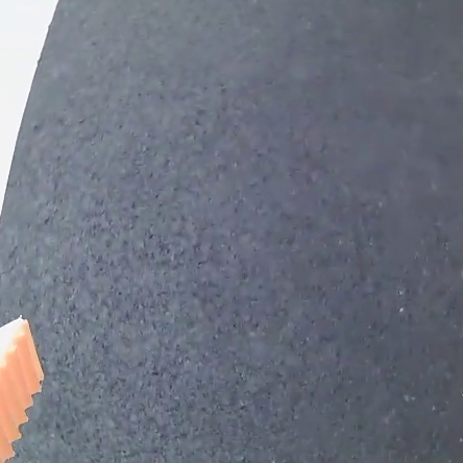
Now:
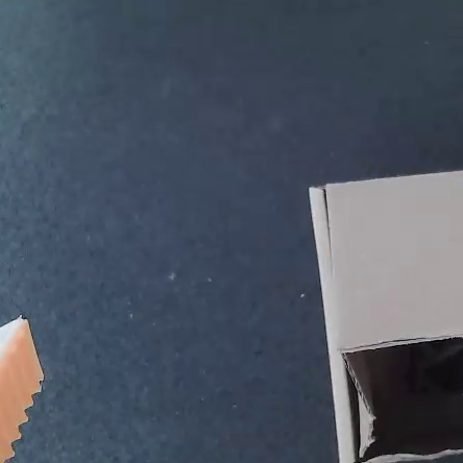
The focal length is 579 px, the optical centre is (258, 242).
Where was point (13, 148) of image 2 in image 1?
[271, 60]
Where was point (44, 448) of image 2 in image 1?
[217, 450]
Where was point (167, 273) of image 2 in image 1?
[461, 268]
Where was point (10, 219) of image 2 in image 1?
[253, 143]
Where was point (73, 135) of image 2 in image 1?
[360, 67]
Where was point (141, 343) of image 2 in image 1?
[406, 348]
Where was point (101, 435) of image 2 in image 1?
[311, 453]
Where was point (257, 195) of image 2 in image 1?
out of view
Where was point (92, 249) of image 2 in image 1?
[366, 211]
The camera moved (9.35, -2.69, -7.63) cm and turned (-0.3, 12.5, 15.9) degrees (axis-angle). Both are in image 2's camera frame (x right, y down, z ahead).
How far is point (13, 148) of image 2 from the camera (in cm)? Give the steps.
Same point in image 1: (271, 60)
Lens distortion: too large to triangulate
Estimated depth: about 39.6 cm
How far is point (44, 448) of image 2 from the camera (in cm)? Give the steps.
Same point in image 1: (217, 450)
Lens distortion: too large to triangulate
Estimated depth: about 33.2 cm
